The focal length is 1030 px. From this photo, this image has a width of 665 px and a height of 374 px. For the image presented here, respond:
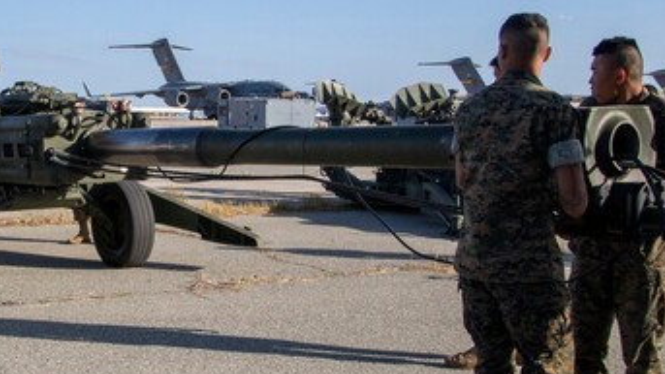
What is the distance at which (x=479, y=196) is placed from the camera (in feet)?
12.4

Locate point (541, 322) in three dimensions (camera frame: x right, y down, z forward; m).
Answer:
(0.74, 0.48, 3.70)

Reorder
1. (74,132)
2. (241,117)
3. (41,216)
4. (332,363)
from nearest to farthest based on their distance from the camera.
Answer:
1. (332,363)
2. (74,132)
3. (41,216)
4. (241,117)

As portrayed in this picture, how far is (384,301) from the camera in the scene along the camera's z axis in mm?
8008

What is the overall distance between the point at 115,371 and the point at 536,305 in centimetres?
282

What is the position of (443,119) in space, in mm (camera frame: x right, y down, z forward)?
(1725, -1057, 16498)

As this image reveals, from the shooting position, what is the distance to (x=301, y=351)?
6.25 metres

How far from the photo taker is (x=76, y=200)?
926cm

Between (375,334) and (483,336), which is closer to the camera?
(483,336)

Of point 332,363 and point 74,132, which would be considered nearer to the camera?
point 332,363

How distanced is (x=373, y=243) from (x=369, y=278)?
2429 mm

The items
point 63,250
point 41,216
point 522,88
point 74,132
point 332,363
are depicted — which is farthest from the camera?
point 41,216

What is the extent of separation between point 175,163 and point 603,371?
356 cm

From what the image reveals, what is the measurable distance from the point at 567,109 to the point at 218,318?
160 inches

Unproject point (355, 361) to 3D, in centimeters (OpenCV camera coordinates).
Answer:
(14, 102, 605)

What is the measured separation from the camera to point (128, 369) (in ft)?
18.7

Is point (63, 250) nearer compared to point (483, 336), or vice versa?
point (483, 336)

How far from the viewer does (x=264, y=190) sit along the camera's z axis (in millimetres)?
19035

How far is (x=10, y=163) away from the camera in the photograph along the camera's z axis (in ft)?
29.0

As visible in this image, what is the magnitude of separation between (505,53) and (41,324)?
4.25 metres

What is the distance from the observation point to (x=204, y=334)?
6.65m

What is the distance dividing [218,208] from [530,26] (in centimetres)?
1131

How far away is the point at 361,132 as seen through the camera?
17.7 ft
